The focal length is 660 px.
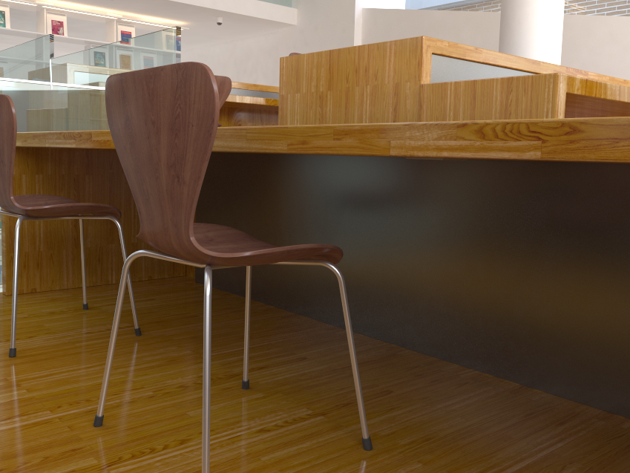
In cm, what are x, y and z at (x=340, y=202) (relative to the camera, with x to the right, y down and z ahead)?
(8, -11, 211)

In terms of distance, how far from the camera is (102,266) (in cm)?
270

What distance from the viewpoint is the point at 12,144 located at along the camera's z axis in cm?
173

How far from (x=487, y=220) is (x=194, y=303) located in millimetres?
1190

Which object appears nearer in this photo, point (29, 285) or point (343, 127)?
point (343, 127)

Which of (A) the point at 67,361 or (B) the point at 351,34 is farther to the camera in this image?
(B) the point at 351,34

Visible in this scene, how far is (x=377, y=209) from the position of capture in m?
1.99

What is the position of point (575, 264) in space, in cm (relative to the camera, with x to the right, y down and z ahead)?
(60, 7, 153)

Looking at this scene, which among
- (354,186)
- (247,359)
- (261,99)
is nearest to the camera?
(247,359)

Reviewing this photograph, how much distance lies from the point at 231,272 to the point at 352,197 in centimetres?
76

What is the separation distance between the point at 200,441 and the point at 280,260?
1.37ft

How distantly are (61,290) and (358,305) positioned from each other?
1239 millimetres

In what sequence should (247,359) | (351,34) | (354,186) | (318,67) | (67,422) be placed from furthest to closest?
(351,34)
(318,67)
(354,186)
(247,359)
(67,422)

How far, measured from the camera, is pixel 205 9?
8154 mm

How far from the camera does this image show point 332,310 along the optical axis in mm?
2177

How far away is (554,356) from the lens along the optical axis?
158 cm

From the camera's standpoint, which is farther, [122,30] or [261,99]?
[122,30]

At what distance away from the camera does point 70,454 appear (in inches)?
47.8

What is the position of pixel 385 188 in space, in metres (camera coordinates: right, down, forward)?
(0.21, -0.14, 1.96)

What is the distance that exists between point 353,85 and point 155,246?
1.36 m

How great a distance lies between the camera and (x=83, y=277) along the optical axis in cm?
226

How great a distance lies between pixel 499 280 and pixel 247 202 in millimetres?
1127

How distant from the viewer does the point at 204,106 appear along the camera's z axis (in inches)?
38.9
